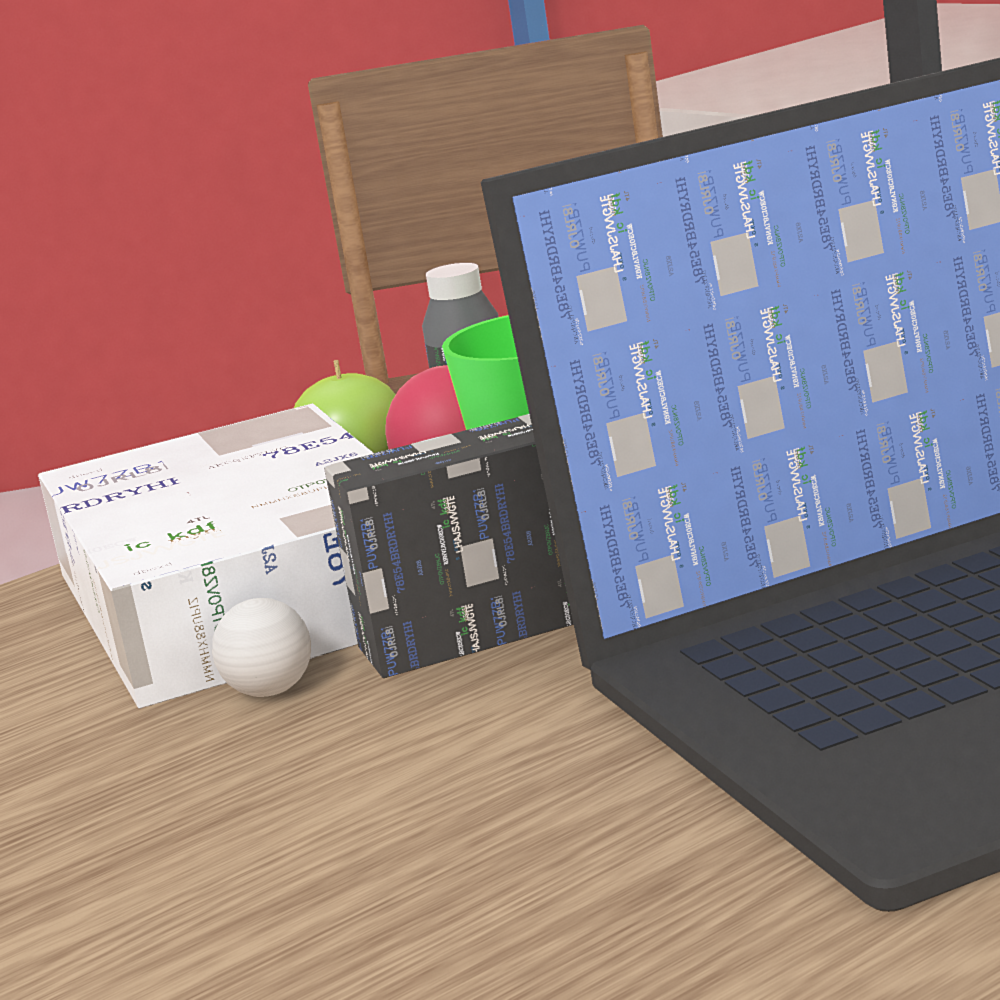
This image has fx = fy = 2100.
### Which one is closer up, the surface at <262, 199> or the box located at <203, 543>?
Closer: the box located at <203, 543>

### The surface at <394, 381> closer than the surface at <269, 589>? Answer yes or no.
no

### Find out if the surface at <396, 797> is farther than 400 mm from the camera
Answer yes or no.
yes

### Say whether the surface at <151, 642> is located less than 1900 mm from the camera that shot this. Answer yes or no.
yes

### What's the distance from my viewpoint to the ball located at <261, 647>?
890 mm or so.

